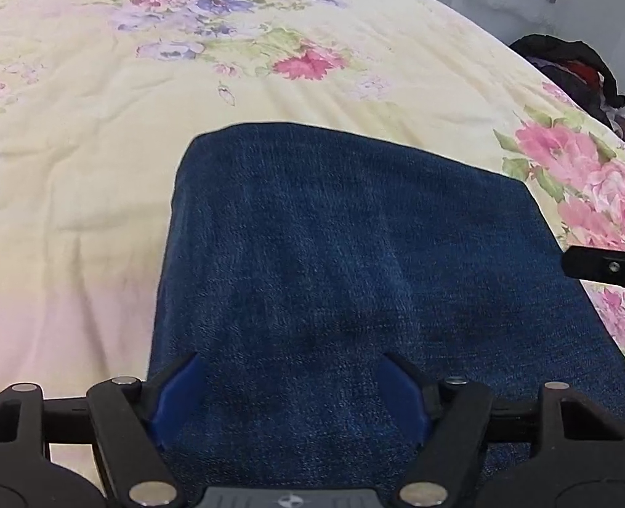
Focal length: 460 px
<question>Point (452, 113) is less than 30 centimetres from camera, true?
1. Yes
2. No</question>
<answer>2</answer>
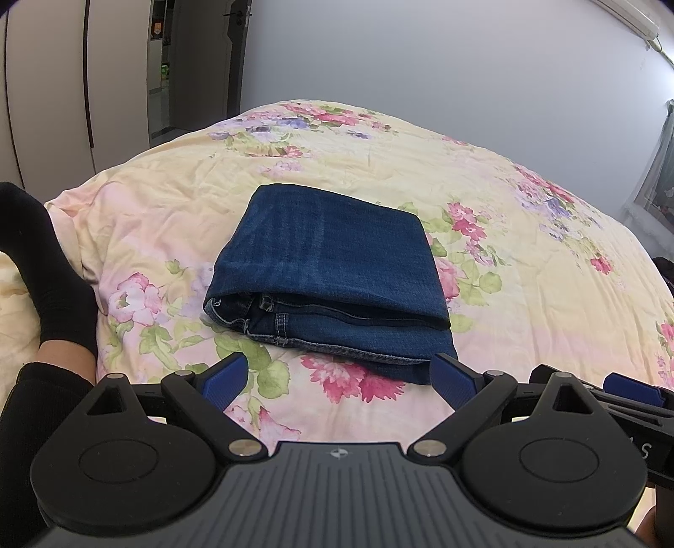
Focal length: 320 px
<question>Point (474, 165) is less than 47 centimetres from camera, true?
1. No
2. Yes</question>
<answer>1</answer>
